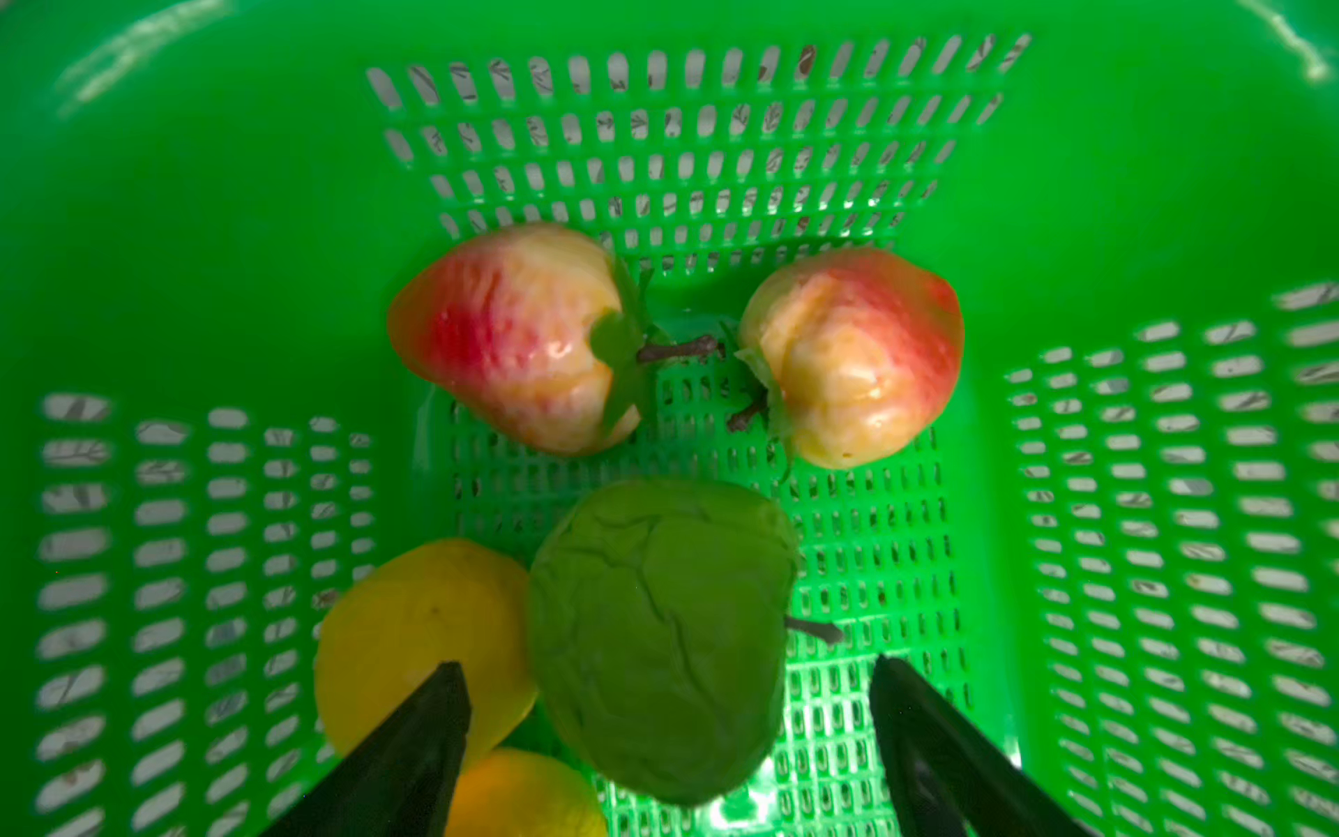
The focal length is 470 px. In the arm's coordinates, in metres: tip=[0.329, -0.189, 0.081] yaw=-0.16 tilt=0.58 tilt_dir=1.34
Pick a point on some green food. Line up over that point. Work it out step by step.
Green food: at (662, 573)
Where the gripper would land: (665, 690)
Error right in the picture: about -0.001 m
Error up in the picture: about 0.022 m
Picture right, in the arm's axes = (cos(yaw), sin(yaw)) = (cos(-0.16), sin(-0.16)) = (0.987, -0.159)
Picture up, in the arm's axes = (-sin(yaw), cos(yaw)) = (0.159, 0.987)
Move = error right * picture right + error up * picture up = -0.001 * (0.987, -0.159) + 0.022 * (0.159, 0.987) = (0.003, 0.022) m
Goal = tip + move = (0.329, -0.189) + (0.003, 0.022) = (0.332, -0.167) m
Length of the move = sqrt(0.003^2 + 0.022^2) = 0.022 m
Lined up to begin with (within 0.02 m)? 0.022 >= 0.02, so no
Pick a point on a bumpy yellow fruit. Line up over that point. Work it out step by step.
Bumpy yellow fruit: at (439, 605)
Where the gripper would land: (665, 690)
Error right in the picture: about -0.054 m
Error up in the picture: about 0.012 m
Picture right, in the arm's axes = (cos(yaw), sin(yaw)) = (cos(-0.16), sin(-0.16)) = (0.987, -0.159)
Picture up, in the arm's axes = (-sin(yaw), cos(yaw)) = (0.159, 0.987)
Move = error right * picture right + error up * picture up = -0.054 * (0.987, -0.159) + 0.012 * (0.159, 0.987) = (-0.051, 0.020) m
Goal = tip + move = (0.329, -0.189) + (-0.051, 0.020) = (0.278, -0.169) m
Length of the move = sqrt((-0.051)^2 + 0.020^2) = 0.055 m
Lined up to begin with (within 0.02 m)? 0.055 >= 0.02, so no
